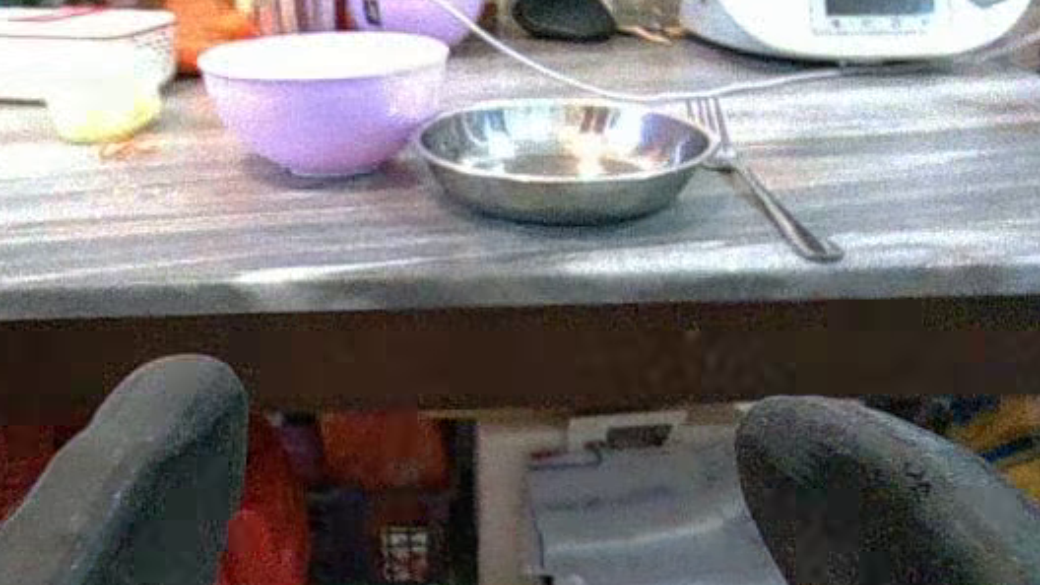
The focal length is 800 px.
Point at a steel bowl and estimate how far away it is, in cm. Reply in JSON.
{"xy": [520, 160], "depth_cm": 44.7}
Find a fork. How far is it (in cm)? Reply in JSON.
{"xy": [818, 249], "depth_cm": 35.2}
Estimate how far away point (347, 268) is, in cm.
34.2
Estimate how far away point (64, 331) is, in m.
0.355
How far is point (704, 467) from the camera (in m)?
0.907
